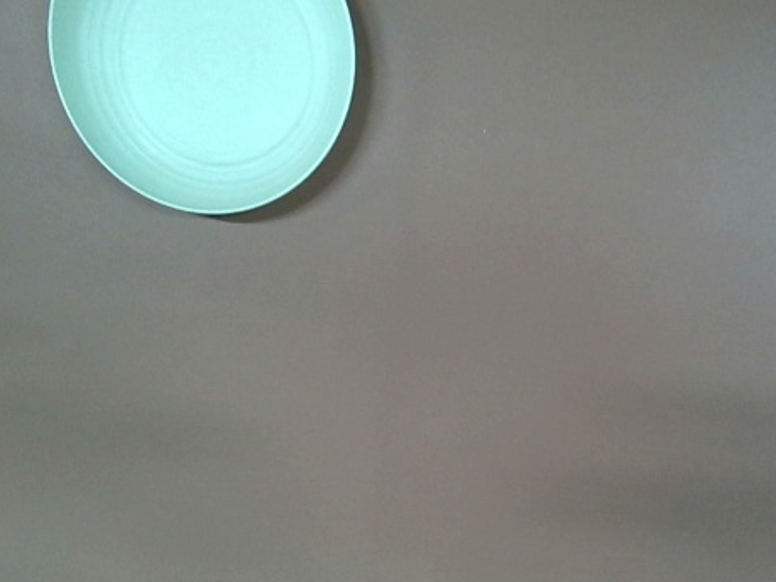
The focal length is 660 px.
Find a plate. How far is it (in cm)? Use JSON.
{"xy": [203, 68], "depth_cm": 49.8}
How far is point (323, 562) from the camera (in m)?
0.59
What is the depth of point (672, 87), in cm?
49.3
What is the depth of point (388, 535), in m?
0.58
